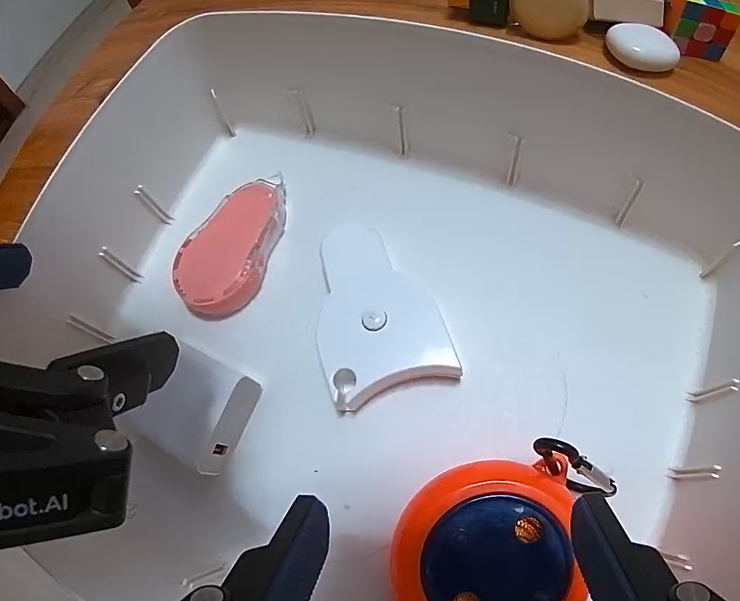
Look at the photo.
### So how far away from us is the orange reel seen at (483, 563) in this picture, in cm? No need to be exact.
Around 13 cm.

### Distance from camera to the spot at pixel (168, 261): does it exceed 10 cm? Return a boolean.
True

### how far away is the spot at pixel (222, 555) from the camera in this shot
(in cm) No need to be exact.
I'd estimate 18 cm.

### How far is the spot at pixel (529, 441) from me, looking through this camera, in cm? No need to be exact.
That's 18 cm.

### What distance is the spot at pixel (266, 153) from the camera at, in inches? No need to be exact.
10 in from the camera.

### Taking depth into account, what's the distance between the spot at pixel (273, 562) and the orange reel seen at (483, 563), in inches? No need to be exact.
3 in or so.

